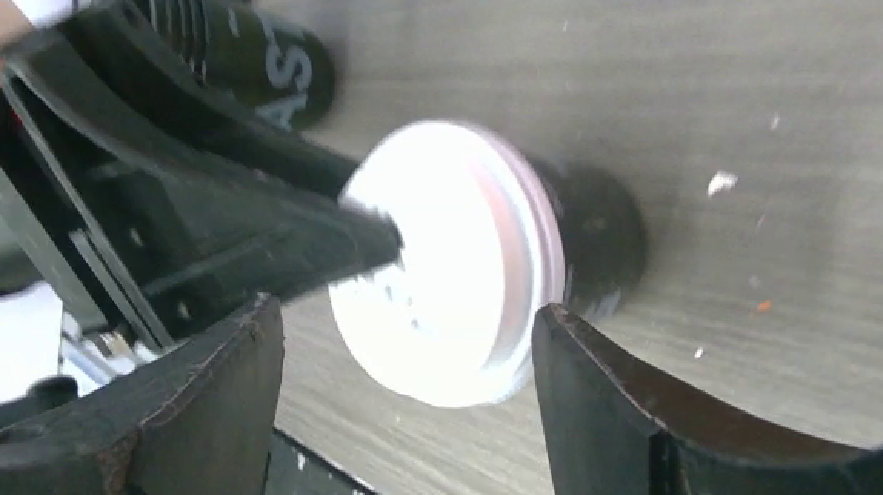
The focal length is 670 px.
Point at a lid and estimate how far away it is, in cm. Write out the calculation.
Pixel: (454, 266)
Opposite edges: (427, 403), (475, 126)
Apparent span = √((475 - 427)² + (403 - 126)²) = 281 px
Actual span ≈ 8.5 cm
Distance from the camera = focal length · actual span / apparent span = 670 · 8.5 / 281 = 20.3 cm
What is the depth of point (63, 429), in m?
0.08
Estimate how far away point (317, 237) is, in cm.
21.0
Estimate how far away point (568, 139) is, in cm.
28.5
